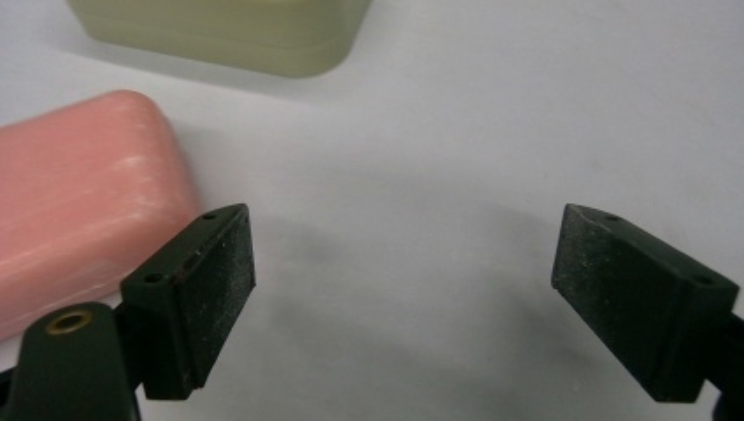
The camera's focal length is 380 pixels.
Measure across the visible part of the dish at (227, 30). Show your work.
Actual span ≈ 11.0 cm
Edges: (97, 39), (353, 39)
Apparent span = 353 − 97 = 256 px
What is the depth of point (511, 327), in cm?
10.6
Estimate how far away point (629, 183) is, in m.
0.128
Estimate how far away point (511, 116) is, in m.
0.141
